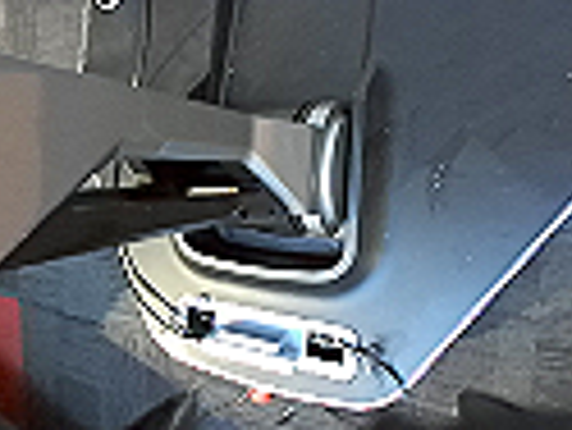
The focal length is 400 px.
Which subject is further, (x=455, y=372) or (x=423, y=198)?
(x=455, y=372)

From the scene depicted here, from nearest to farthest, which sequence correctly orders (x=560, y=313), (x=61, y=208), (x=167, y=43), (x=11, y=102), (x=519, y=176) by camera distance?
1. (x=11, y=102)
2. (x=61, y=208)
3. (x=519, y=176)
4. (x=167, y=43)
5. (x=560, y=313)

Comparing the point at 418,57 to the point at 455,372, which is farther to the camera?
the point at 455,372

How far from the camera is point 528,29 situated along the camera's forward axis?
1.199 feet

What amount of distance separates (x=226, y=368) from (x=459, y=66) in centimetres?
39.7

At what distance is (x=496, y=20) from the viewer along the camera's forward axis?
37.5 centimetres

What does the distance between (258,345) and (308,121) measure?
0.244 m

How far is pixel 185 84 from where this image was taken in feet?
1.655

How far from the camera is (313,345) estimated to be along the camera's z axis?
0.435 m

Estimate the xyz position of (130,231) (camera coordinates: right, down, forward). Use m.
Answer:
(-0.078, 0.008, 0.195)

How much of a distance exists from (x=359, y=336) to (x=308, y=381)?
0.251 feet

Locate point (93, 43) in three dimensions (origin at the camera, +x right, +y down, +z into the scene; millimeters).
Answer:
(-279, -250, 565)

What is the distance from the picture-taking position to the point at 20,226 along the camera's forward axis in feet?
0.443

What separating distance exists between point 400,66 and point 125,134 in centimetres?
31.8

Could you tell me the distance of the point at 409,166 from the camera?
0.402 meters

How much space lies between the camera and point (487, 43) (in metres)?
0.378

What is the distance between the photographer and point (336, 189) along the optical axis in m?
0.365

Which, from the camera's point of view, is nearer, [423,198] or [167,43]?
[423,198]

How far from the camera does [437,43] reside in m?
0.394

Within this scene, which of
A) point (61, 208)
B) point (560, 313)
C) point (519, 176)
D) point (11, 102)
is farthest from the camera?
point (560, 313)

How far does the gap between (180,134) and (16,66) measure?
8.5 cm

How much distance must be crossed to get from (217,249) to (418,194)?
9.36 inches

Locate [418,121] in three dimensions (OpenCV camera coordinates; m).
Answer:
(0.128, -0.091, 0.399)
